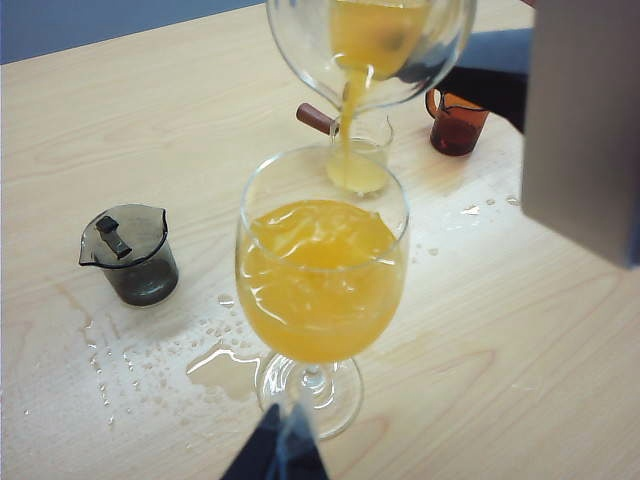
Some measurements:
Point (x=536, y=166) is 27.4 cm above the table.
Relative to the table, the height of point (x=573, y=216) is 26.9 cm.
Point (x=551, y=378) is 0.0 cm above the table.
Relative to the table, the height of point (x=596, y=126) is 28.7 cm.
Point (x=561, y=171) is 27.7 cm above the table.
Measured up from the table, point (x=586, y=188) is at 27.6 cm.
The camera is 32.7 cm above the table.
